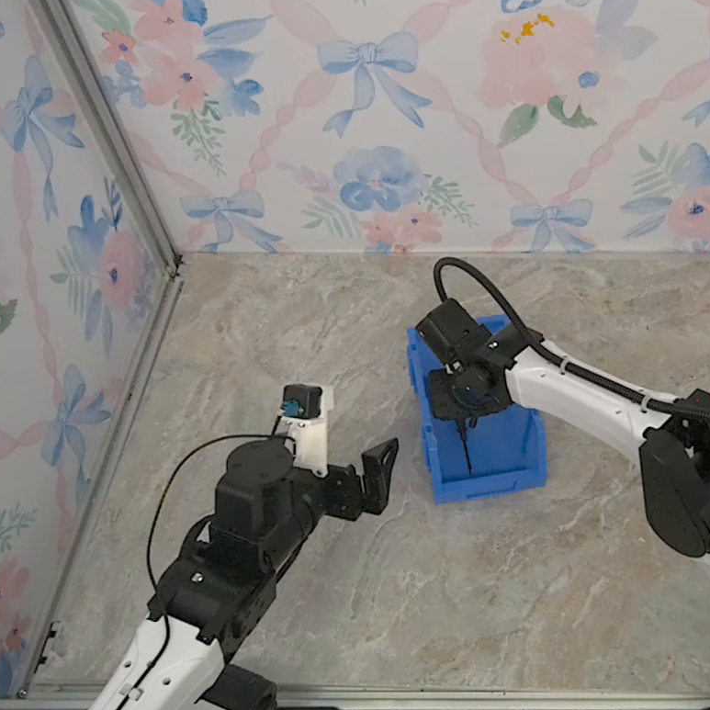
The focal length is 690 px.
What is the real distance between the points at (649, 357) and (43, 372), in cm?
87.2
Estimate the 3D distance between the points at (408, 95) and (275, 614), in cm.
73.7
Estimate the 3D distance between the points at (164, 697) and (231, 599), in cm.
8.2
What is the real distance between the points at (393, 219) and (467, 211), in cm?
12.9
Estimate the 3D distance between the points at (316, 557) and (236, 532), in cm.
33.3
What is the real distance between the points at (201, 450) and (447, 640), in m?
0.398
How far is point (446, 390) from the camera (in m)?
0.905
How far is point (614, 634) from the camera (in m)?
0.834
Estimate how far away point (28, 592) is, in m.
0.873
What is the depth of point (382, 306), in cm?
115.6
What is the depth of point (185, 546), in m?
0.599
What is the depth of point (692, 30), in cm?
94.1
